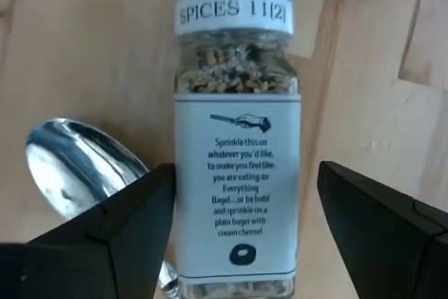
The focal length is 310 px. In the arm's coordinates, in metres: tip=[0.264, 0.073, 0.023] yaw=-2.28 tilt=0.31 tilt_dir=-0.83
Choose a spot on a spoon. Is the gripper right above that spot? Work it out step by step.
Spoon: at (83, 166)
Going straight down, the gripper lands at: (254, 179)
Offset right in the picture ≈ -0.065 m
Offset up in the picture ≈ 0.002 m
Picture right, in the arm's axes = (cos(yaw), sin(yaw)) = (cos(-2.28), sin(-2.28)) = (-0.651, -0.759)
Picture up, in the arm's axes = (-sin(yaw), cos(yaw)) = (0.759, -0.651)
Move = offset right × picture right + offset up × picture up = -0.065 × (-0.651, -0.759) + 0.002 × (0.759, -0.651) = (0.044, 0.048) m
Goal = tip + move = (0.264, 0.073) + (0.044, 0.048) = (0.308, 0.121) m
Length of the move = √(0.044² + 0.048²) = 0.065 m
Lined up (within 0.02 m)? 0.065 ≥ 0.02, so no
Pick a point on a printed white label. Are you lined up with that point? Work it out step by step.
Printed white label: at (237, 137)
Going straight down, the gripper lands at: (254, 179)
Offset right in the picture ≈ -0.007 m
Offset up in the picture ≈ 0.015 m
Picture right, in the arm's axes = (cos(yaw), sin(yaw)) = (cos(-2.28), sin(-2.28)) = (-0.651, -0.759)
Picture up, in the arm's axes = (-sin(yaw), cos(yaw)) = (0.759, -0.651)
Move = offset right × picture right + offset up × picture up = -0.007 × (-0.651, -0.759) + 0.015 × (0.759, -0.651) = (0.016, -0.004) m
Goal = tip + move = (0.264, 0.073) + (0.016, -0.004) = (0.280, 0.069) m
Length of the move = √(0.016² + (-0.004)²) = 0.016 m
Lined up (within 0.02 m)? 0.016 < 0.02, so yes
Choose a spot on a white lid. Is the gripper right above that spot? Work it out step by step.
White lid: at (237, 8)
Going straight down, the gripper lands at: (254, 179)
Offset right in the picture ≈ -0.007 m
Offset up in the picture ≈ 0.056 m
Picture right, in the arm's axes = (cos(yaw), sin(yaw)) = (cos(-2.28), sin(-2.28)) = (-0.651, -0.759)
Picture up, in the arm's axes = (-sin(yaw), cos(yaw)) = (0.759, -0.651)
Move = offset right × picture right + offset up × picture up = -0.007 × (-0.651, -0.759) + 0.056 × (0.759, -0.651) = (0.047, -0.031) m
Goal = tip + move = (0.264, 0.073) + (0.047, -0.031) = (0.311, 0.042) m
Length of the move = √(0.047² + (-0.031)²) = 0.056 m
Lined up (within 0.02 m)? 0.056 ≥ 0.02, so no
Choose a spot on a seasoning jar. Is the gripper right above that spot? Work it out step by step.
Seasoning jar: at (237, 89)
Going straight down, the gripper lands at: (254, 179)
Offset right in the picture ≈ -0.007 m
Offset up in the picture ≈ 0.031 m
Picture right, in the arm's axes = (cos(yaw), sin(yaw)) = (cos(-2.28), sin(-2.28)) = (-0.651, -0.759)
Picture up, in the arm's axes = (-sin(yaw), cos(yaw)) = (0.759, -0.651)
Move = offset right × picture right + offset up × picture up = -0.007 × (-0.651, -0.759) + 0.031 × (0.759, -0.651) = (0.028, -0.015) m
Goal = tip + move = (0.264, 0.073) + (0.028, -0.015) = (0.292, 0.058) m
Length of the move = √(0.028² + (-0.015)²) = 0.032 m
Lined up (within 0.02 m)? 0.032 ≥ 0.02, so no
